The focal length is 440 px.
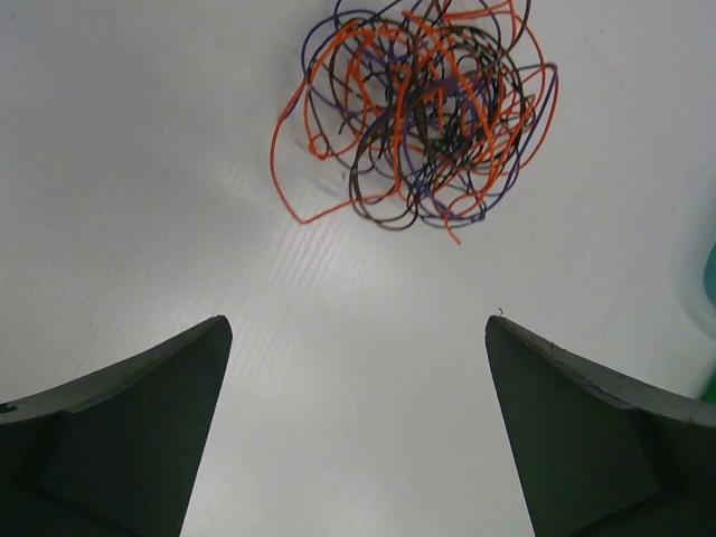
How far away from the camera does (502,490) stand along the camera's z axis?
1.345ft

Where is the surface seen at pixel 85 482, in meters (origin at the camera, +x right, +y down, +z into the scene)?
(-0.044, 0.034, 0.075)

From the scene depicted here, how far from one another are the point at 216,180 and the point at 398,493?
28.9 cm

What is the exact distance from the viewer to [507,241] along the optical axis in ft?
1.069

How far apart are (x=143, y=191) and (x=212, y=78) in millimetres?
71

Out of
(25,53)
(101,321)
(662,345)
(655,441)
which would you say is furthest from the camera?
(662,345)

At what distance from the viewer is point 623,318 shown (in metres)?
0.390

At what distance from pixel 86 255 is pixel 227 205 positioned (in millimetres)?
79

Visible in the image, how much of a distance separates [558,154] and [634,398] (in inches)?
11.28

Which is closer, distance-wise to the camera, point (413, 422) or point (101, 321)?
point (101, 321)

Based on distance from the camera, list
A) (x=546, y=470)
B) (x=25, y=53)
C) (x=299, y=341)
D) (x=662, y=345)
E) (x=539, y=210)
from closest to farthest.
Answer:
(x=546, y=470) → (x=25, y=53) → (x=299, y=341) → (x=539, y=210) → (x=662, y=345)

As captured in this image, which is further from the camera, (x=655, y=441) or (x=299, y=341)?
(x=299, y=341)

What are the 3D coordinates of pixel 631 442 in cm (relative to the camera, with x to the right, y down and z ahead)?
(4.6, 2.6, 6.8)

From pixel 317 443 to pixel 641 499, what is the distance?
281 mm

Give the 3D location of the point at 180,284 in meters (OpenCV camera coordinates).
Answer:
(-0.096, 0.002, 0.259)

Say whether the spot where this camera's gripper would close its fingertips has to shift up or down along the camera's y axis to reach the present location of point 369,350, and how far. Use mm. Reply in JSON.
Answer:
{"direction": "down", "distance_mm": 33}

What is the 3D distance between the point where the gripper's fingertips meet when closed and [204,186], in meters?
0.144

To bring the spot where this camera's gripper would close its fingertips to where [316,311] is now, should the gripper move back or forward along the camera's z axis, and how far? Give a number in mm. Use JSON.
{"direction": "forward", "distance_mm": 143}

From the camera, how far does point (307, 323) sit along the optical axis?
0.293 metres

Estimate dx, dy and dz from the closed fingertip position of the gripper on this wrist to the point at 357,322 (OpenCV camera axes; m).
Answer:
(0.010, 0.012, 0.156)

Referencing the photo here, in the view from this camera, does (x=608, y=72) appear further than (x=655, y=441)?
Yes

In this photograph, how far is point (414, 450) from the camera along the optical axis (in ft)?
1.174

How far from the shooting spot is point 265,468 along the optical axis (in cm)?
31.7

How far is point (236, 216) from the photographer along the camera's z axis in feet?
0.847

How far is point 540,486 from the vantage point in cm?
10.4

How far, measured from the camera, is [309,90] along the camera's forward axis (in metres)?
0.248
